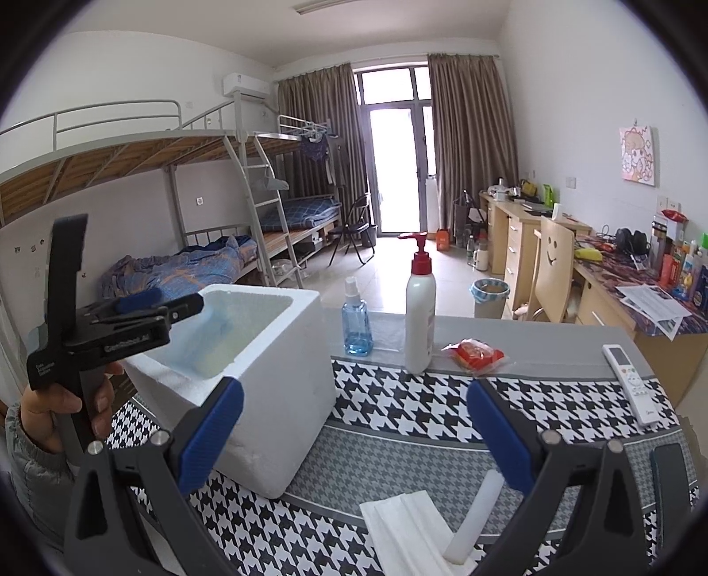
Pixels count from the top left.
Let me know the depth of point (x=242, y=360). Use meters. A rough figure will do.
about 0.2m
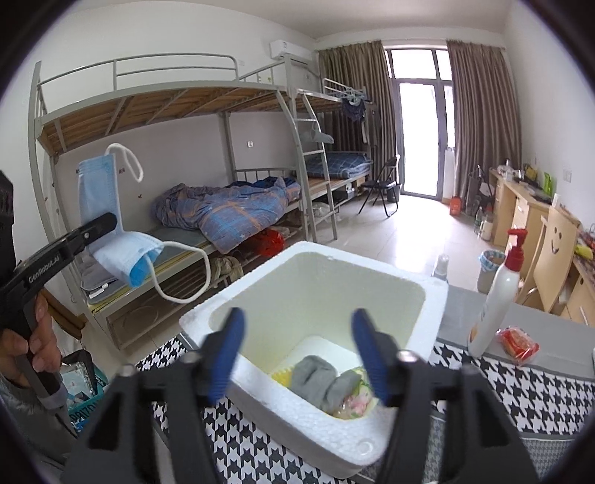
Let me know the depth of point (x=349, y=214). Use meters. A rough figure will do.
about 2.9m
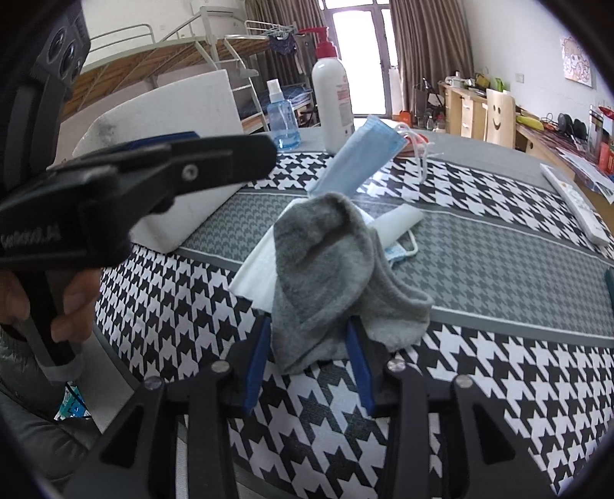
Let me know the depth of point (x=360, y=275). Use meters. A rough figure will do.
about 0.1m
